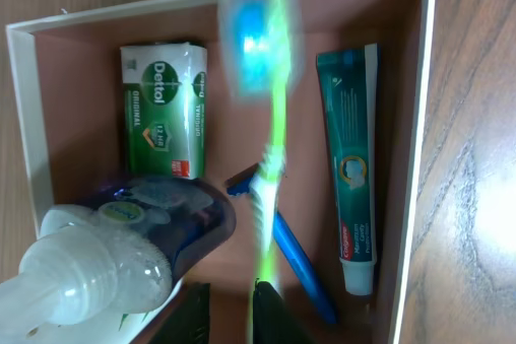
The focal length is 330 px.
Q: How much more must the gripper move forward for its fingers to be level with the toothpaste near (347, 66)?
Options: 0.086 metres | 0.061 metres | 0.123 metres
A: 0.123 metres
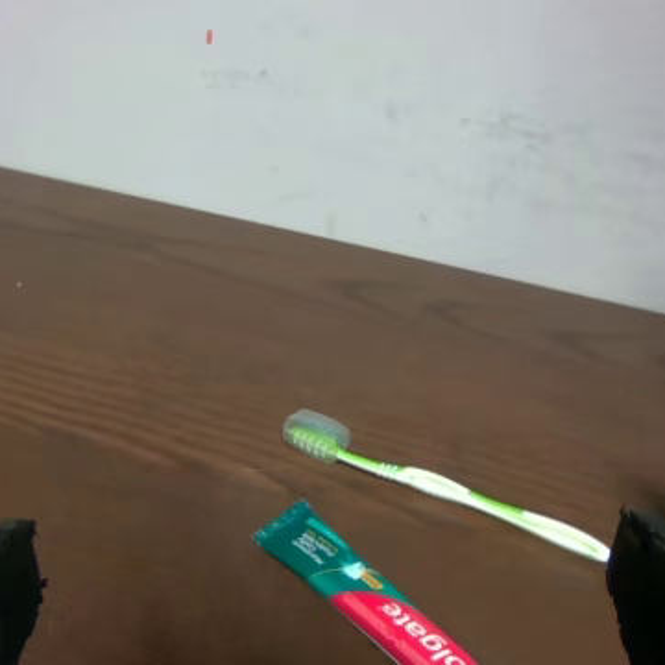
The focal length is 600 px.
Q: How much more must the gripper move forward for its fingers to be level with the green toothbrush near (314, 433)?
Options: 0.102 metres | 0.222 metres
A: 0.222 metres
